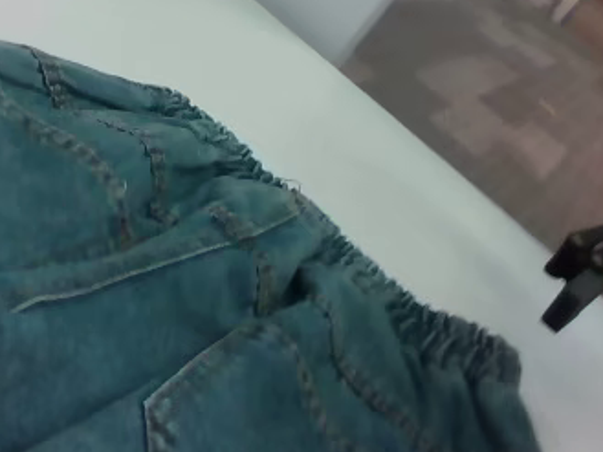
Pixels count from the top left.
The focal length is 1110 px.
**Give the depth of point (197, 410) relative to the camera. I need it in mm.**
about 360 mm

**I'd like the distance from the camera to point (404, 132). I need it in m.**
about 0.86 m

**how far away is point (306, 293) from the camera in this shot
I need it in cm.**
about 47 cm

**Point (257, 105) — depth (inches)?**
about 27 in

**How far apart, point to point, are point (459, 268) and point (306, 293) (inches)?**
about 9 in

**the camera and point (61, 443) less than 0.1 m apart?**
no

